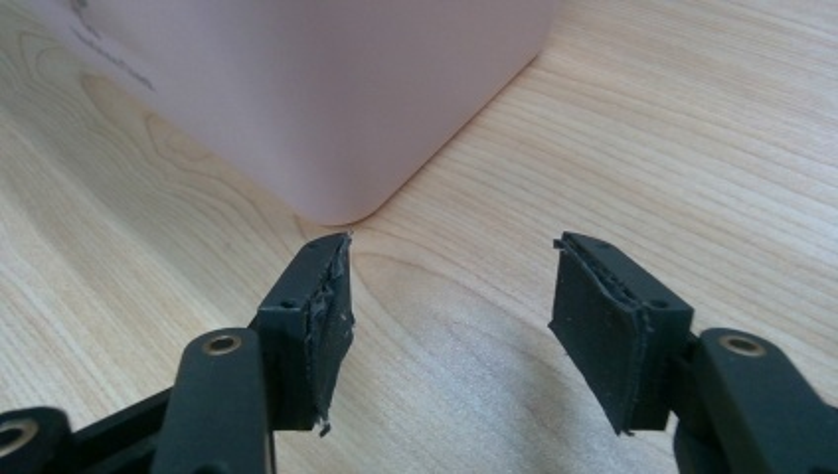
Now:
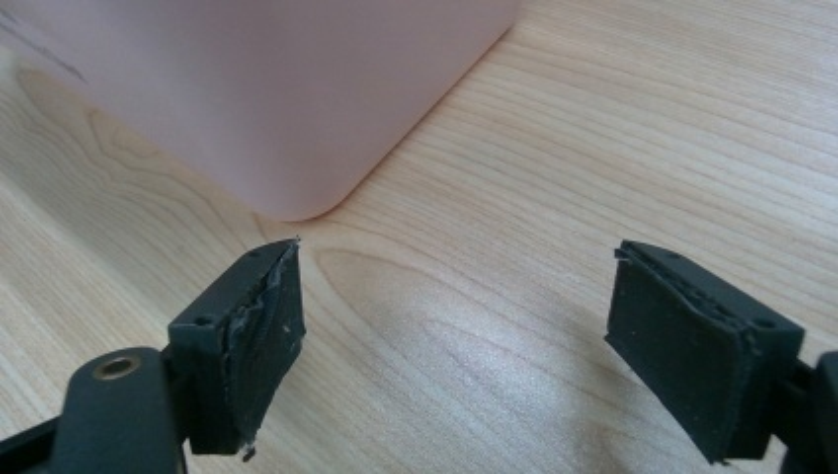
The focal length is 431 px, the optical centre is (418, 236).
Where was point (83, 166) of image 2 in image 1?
[140, 166]
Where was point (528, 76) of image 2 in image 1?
[553, 101]
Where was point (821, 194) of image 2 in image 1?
[826, 225]
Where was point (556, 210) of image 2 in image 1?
[575, 227]
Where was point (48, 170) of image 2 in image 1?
[108, 168]
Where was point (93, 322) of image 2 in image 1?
[148, 308]
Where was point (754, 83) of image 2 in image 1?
[767, 118]
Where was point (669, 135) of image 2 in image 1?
[684, 162]
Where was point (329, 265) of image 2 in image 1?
[363, 267]
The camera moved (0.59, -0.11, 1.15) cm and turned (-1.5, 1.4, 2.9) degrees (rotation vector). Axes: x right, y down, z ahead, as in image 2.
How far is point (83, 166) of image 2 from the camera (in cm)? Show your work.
Match in image 1: (140, 166)
Lens distortion: small
With the camera's turn undone = (140, 166) rotated by (1.5, -1.4, -2.9) degrees = (120, 168)
Shift in x = 120 - 83 = 37 px
Pixels from centre = 120 - 418 = -298 px
Depth = (focal length * move right - pixels from centre * move ahead) / shift = (431 * 0.59 - (-298) * 1.15) / 37 = (254.29 - (-342.7)) / 37 = 596.99 / 37 = 16.1 cm
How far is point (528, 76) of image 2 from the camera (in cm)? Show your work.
Match in image 1: (553, 101)
Lens distortion: small
With the camera's turn undone = (553, 101) rotated by (1.5, -1.4, -2.9) degrees = (535, 83)
Shift in x = 535 - 528 = 7 px, too small to triangulate
Depth by eye ~ 16.7 cm
